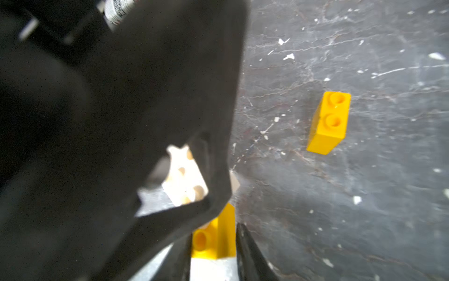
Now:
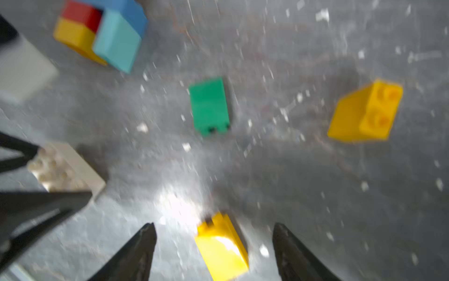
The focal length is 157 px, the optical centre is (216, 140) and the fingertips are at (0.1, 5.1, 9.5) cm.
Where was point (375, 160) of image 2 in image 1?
[362, 171]
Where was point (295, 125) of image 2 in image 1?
[274, 142]
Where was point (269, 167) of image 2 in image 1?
[254, 183]
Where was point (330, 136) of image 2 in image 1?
[308, 150]
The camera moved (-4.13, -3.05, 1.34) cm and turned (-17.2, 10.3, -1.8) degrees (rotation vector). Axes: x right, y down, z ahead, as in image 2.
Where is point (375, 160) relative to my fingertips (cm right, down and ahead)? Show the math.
Match in image 1: (362, 171)
Lens distortion: small
Without the rotation = (362, 171) rotated by (17.2, -10.3, 1.8) degrees = (315, 126)
Disparity in x = 315 − 375 = -60 px
Pixels from centre = 315 − 216 = 99 px
Depth = (focal length × move right − pixels from centre × move ahead) ÷ disparity = (157 × (-4.13) − 99 × 1.34) ÷ (-60) = (-648.41 − 132.66) ÷ (-60) = -781.07 ÷ (-60) = 13.0 cm
Right of the camera = (x − centre x) × depth ÷ focal length = (375 − 216) × 13.0 ÷ 157 = 13.2 cm
Down from the camera = (y − centre y) × depth ÷ focal length = (160 − 140) × 13.0 ÷ 157 = 1.7 cm
Offset = (right, down, depth) − fingertips = (13.2, 1.7, 13.0) − (0.1, 5.1, 9.5) = (13.1, -3.4, 3.5) cm
Between the fingers? no
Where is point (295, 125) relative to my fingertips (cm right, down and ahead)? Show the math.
Match in image 1: (274, 142)
Lens distortion: small
Without the rotation = (274, 142) rotated by (17.2, -10.3, 1.8) degrees = (246, 96)
Disparity in x = 246 − 295 = -49 px
Pixels from centre = 246 − 216 = 30 px
Depth = (focal length × move right − pixels from centre × move ahead) ÷ disparity = (157 × (-4.13) − 30 × 1.34) ÷ (-49) = (-648.41 − 40.2) ÷ (-49) = -688.61 ÷ (-49) = 14.1 cm
Right of the camera = (x − centre x) × depth ÷ focal length = (295 − 216) × 14.1 ÷ 157 = 7.1 cm
Down from the camera = (y − centre y) × depth ÷ focal length = (125 − 140) × 14.1 ÷ 157 = -1.3 cm
Offset = (right, down, depth) − fingertips = (7.1, -1.3, 14.1) − (0.1, 5.1, 9.5) = (7.0, -6.4, 4.6) cm
Between the fingers? no
